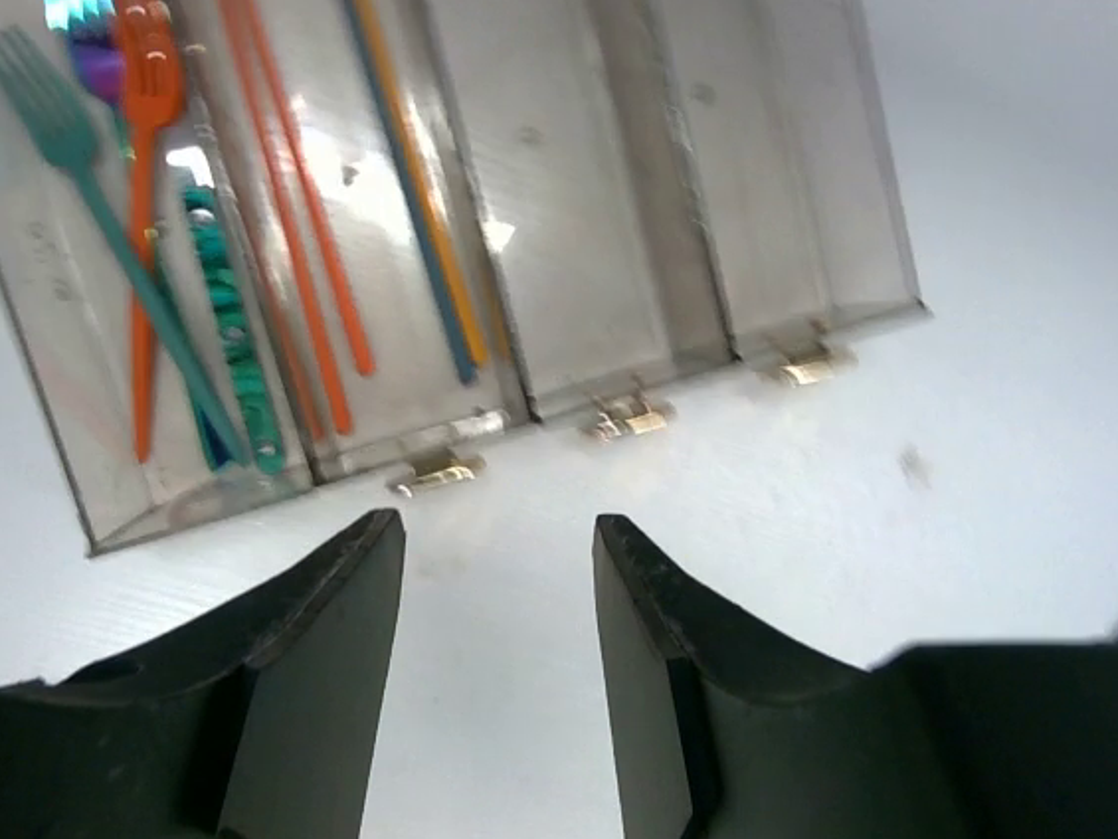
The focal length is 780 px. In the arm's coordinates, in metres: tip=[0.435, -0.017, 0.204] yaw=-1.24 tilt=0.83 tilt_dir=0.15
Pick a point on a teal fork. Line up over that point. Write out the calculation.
Teal fork: pixel (44, 99)
Where the gripper would land: (439, 456)
Offset right in the image: about -0.146 m
Offset up in the image: about 0.134 m
Image right, in the arm's axes = (cos(yaw), sin(yaw)) = (cos(-1.24), sin(-1.24)) = (0.325, -0.946)
Image up, in the arm's axes = (-sin(yaw), cos(yaw)) = (0.946, 0.325)
Move = offset right * image right + offset up * image up = -0.146 * (0.325, -0.946) + 0.134 * (0.946, 0.325) = (0.079, 0.182) m
New position = tip + move = (0.435, -0.017) + (0.079, 0.182) = (0.514, 0.165) m
Length of the move = sqrt(0.079^2 + 0.182^2) = 0.198 m
Lined up before the move (within 0.02 m)? 0.198 >= 0.02, so no
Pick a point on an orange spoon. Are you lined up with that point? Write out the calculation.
Orange spoon: pixel (153, 99)
Where the gripper would land: (439, 456)
Offset right in the image: about -0.106 m
Offset up in the image: about 0.135 m
Image right, in the arm's axes = (cos(yaw), sin(yaw)) = (cos(-1.24), sin(-1.24)) = (0.325, -0.946)
Image up, in the arm's axes = (-sin(yaw), cos(yaw)) = (0.946, 0.325)
Move = offset right * image right + offset up * image up = -0.106 * (0.325, -0.946) + 0.135 * (0.946, 0.325) = (0.093, 0.144) m
New position = tip + move = (0.435, -0.017) + (0.093, 0.144) = (0.528, 0.127) m
Length of the move = sqrt(0.093^2 + 0.144^2) = 0.171 m
Lined up (within 0.02 m)? 0.171 >= 0.02, so no
